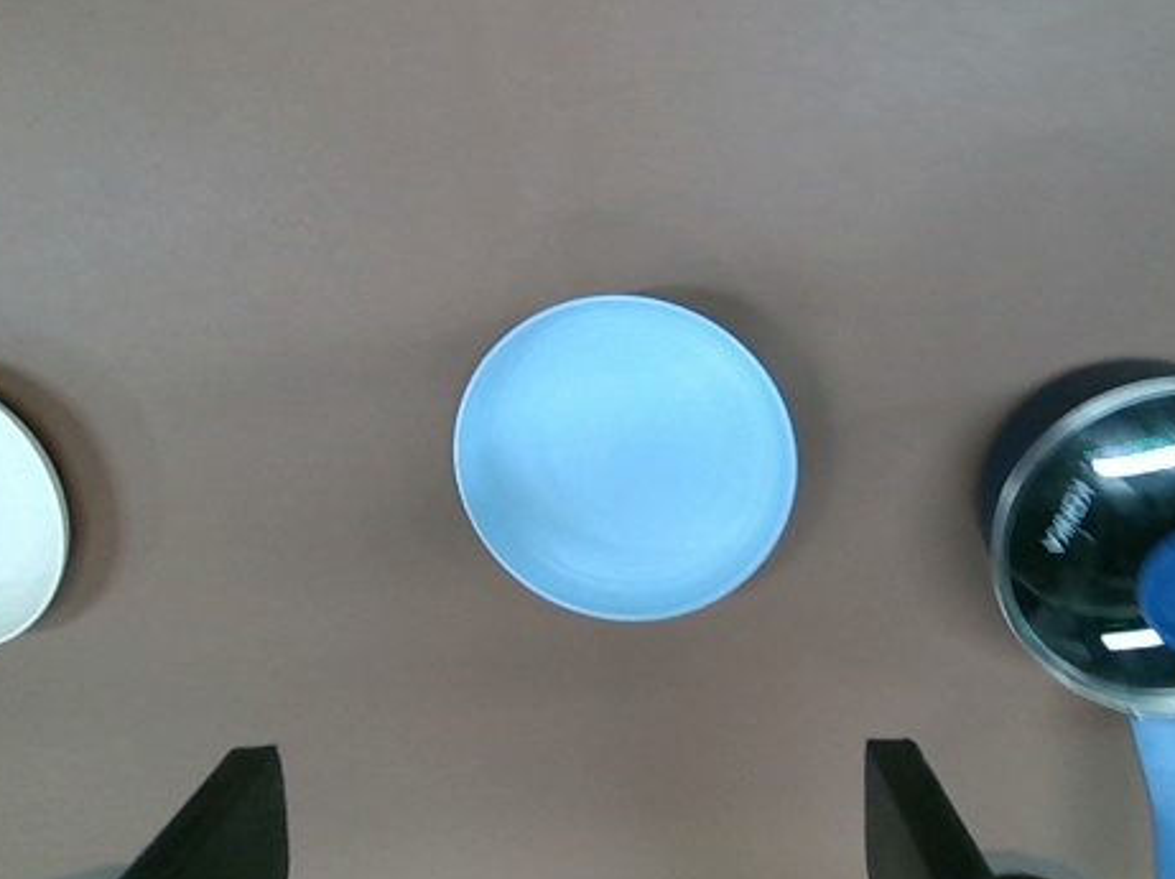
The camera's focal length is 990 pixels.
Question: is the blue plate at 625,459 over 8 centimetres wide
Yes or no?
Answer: Yes

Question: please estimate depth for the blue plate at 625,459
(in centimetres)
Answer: About 58.8 centimetres.

